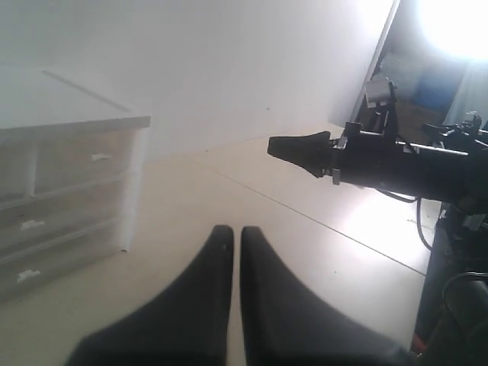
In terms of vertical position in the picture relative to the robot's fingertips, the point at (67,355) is further down.
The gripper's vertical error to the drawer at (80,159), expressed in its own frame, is 3.3 inches down.
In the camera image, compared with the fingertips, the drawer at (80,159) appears higher.
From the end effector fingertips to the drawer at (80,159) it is 15.8 inches.
